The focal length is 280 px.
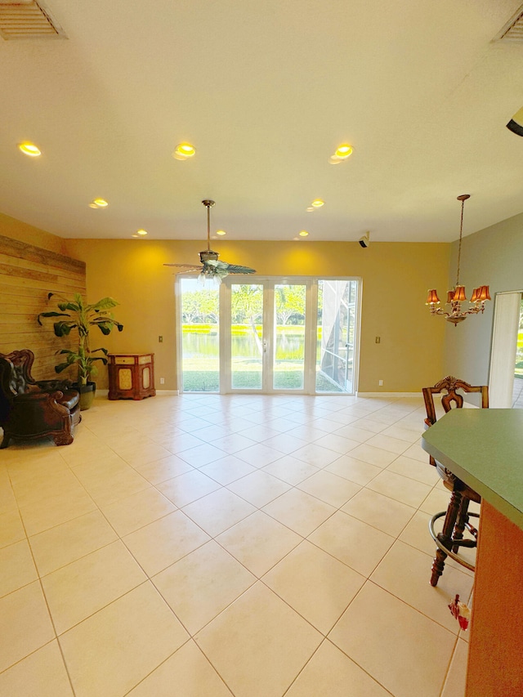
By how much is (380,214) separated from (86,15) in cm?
363

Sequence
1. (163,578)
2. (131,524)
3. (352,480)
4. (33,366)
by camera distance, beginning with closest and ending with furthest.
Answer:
(163,578), (131,524), (352,480), (33,366)

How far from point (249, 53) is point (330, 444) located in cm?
347

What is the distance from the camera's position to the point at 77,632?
134cm

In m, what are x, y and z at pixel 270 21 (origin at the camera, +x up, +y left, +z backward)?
(1.61, -0.04, -1.38)

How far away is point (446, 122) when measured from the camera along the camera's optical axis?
2068 mm

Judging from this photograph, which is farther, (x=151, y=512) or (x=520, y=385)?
(x=520, y=385)

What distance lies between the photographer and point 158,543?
1.88m

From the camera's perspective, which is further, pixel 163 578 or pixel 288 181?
pixel 288 181

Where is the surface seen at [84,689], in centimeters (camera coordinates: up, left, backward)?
(-138, 71, -113)

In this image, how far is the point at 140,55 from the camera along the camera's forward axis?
1574mm

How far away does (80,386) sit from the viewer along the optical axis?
4551 millimetres

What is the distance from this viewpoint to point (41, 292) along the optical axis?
447 centimetres

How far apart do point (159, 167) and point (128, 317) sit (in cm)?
339

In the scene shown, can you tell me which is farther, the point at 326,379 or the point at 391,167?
the point at 326,379

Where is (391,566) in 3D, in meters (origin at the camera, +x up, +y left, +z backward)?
(-1.33, -0.79, -1.71)

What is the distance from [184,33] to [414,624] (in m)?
3.21

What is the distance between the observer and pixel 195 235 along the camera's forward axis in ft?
16.8

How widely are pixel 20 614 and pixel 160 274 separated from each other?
16.2 feet

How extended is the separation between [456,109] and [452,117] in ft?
0.25

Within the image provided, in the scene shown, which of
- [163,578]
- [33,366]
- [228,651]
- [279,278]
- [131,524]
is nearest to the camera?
[228,651]

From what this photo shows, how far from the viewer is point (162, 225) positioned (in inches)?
178

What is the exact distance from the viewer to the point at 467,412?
1697 mm
